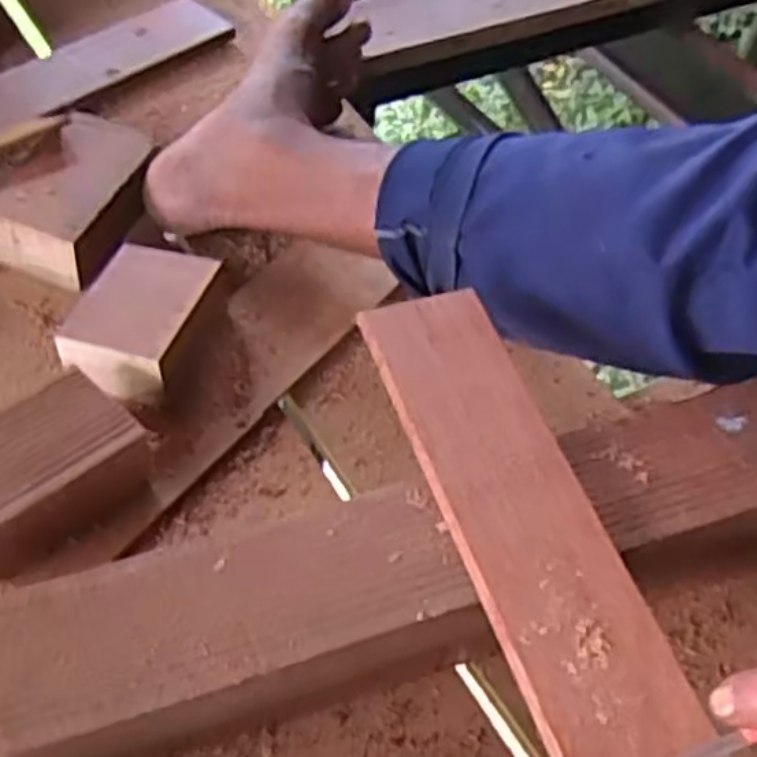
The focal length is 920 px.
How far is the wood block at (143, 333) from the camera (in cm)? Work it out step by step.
Endpoints: (172, 250), (105, 394)
Actual size: about 9.6 cm
Apparent size = sqrt((172 - 105)^2 + (394 - 250)^2) = 159 px
Depth = focal length * actual size / apparent size = 920 * 9.6 / 159 = 55.5 cm
